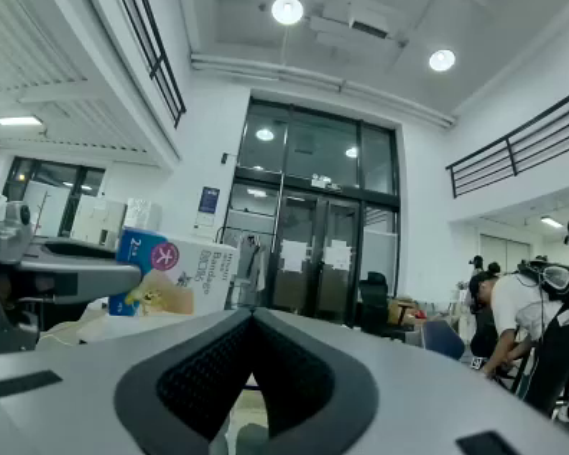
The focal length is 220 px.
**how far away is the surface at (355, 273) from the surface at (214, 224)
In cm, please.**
About 268.5 cm.

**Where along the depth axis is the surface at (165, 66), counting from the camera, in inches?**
97.7 in, roughly.

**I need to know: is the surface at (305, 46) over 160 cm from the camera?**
Yes

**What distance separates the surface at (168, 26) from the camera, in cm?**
The surface at (168, 26) sits about 225.2 cm away.

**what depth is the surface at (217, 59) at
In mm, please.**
The surface at (217, 59) sits about 3457 mm away.

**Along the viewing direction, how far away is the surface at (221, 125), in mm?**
The depth is 3703 mm.

